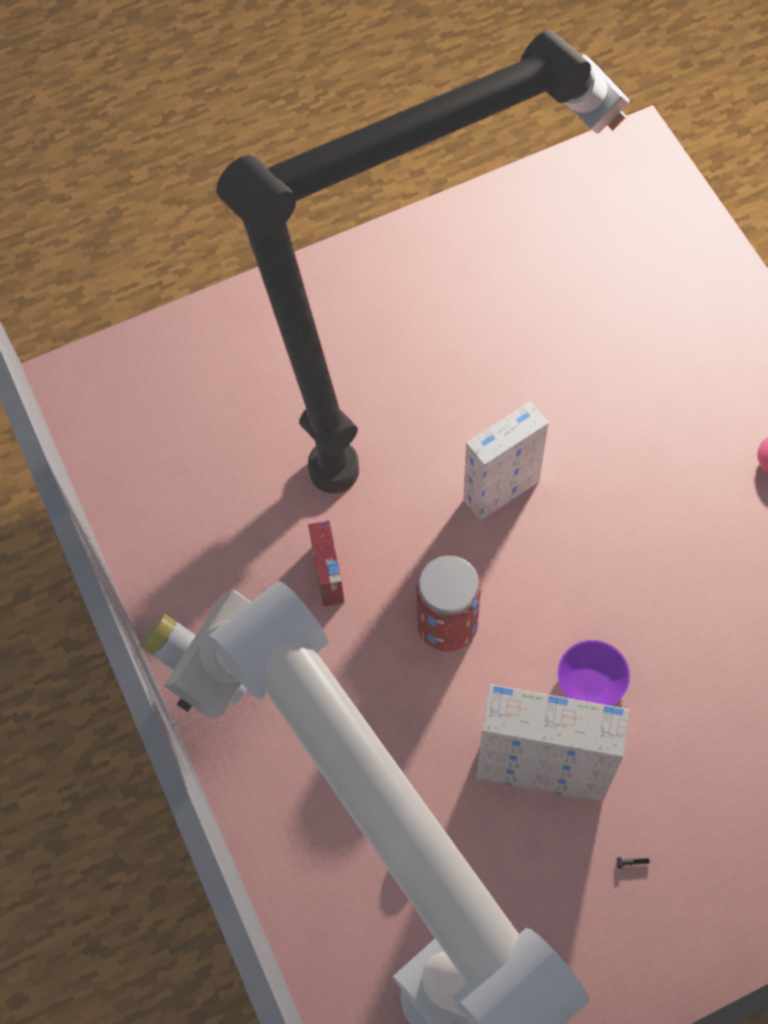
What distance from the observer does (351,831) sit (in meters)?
1.81

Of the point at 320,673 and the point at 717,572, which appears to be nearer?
the point at 320,673

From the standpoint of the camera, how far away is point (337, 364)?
6.844 ft

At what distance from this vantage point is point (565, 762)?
66.50 inches

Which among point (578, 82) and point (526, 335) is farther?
point (526, 335)

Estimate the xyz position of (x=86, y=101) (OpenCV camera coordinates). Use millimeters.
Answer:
(-617, -851, 3063)

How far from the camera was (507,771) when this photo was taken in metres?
1.77

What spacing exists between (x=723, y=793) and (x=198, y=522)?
76.5 cm

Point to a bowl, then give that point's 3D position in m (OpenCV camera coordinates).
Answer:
(594, 673), at (0.268, 0.206, 1.882)

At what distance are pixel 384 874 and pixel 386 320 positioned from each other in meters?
0.78

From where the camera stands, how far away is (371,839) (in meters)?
1.25

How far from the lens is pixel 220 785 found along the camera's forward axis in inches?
72.38

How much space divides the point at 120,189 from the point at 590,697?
1.62 meters

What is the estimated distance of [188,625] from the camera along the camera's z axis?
192.8cm

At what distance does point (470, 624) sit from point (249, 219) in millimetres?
657

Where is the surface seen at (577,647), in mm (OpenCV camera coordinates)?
(246, 172, 1879)

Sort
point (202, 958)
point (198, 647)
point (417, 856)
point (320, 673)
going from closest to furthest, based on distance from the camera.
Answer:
point (417, 856) < point (320, 673) < point (198, 647) < point (202, 958)

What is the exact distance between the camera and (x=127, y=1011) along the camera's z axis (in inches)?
90.84
